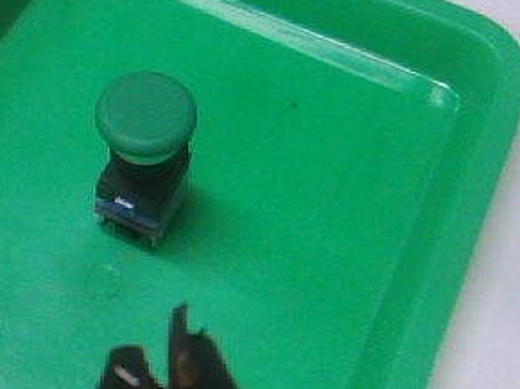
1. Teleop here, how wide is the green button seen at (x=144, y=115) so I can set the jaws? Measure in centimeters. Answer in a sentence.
The width across the green button seen at (x=144, y=115) works out to 3.6 cm.
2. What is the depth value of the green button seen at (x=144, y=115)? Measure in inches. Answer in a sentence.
The camera sees the green button seen at (x=144, y=115) at a depth of 12.8 in.
